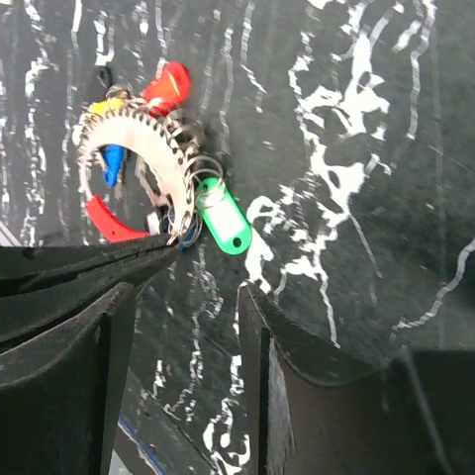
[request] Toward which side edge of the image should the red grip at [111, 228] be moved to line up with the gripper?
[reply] Right.
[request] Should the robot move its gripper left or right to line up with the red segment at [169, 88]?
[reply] Left.
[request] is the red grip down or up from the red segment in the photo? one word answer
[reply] Down.
